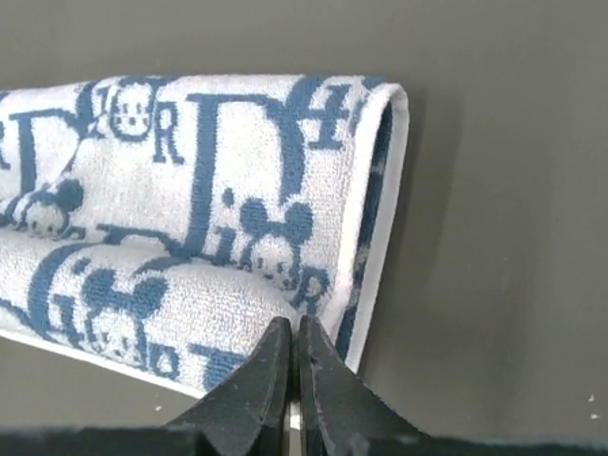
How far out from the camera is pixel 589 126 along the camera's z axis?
0.558 feet

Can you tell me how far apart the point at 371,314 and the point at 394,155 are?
0.056 m

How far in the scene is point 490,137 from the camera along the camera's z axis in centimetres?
18.4

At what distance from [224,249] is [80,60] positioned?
0.161m

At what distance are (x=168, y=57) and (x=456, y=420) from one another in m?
0.204

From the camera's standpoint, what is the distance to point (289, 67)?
0.741 ft

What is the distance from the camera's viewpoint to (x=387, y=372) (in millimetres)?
186

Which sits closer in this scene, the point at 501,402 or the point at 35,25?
the point at 501,402

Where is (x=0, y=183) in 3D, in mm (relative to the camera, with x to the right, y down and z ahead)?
(-148, -21, 260)

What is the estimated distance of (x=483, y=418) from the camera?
0.554 feet

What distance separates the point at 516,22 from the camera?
0.186 m

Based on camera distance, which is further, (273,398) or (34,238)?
(34,238)

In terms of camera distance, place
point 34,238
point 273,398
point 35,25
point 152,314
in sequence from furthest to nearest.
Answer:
point 35,25 > point 34,238 > point 152,314 > point 273,398

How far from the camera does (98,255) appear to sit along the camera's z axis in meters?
0.188

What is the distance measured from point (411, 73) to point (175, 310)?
12.1 cm

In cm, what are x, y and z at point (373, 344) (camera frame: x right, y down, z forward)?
(2.5, 4.2, 19.0)

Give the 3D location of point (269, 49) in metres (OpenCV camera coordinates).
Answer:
(-0.015, -0.076, 0.232)

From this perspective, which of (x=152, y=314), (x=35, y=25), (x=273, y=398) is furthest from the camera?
(x=35, y=25)

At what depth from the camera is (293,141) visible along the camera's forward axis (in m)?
0.182

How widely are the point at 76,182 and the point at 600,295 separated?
20.7cm

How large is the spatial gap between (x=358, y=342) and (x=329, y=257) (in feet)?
0.110

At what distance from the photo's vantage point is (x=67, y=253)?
0.194m
